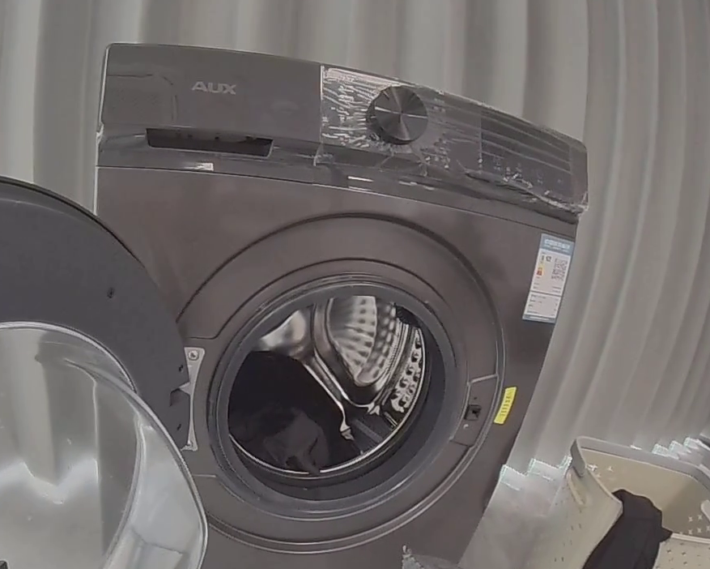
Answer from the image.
depth separation the spot at pixel (167, 187) to the spot at pixel (283, 301) ... 7 centimeters
the spot at pixel (70, 231) z-depth ... 22 centimeters
the spot at pixel (167, 187)–the spot at pixel (283, 301) distance ... 17 centimeters
nearer to lens (the spot at pixel (193, 106) / the spot at pixel (88, 294)) ... the spot at pixel (88, 294)
the spot at pixel (221, 475) distance from viewpoint ... 47 centimeters
the spot at pixel (377, 166) camera range ... 45 centimeters
